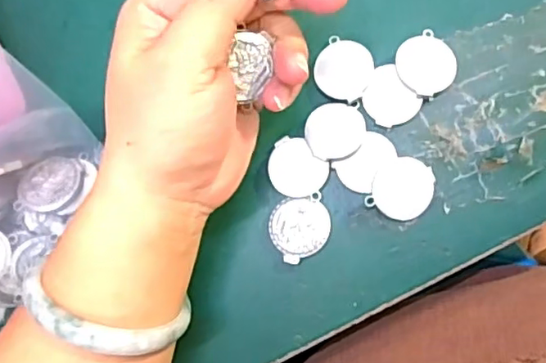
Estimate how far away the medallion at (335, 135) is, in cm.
28.4
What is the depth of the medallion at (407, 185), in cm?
28.0
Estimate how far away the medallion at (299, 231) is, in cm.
28.2
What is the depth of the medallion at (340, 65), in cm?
29.1
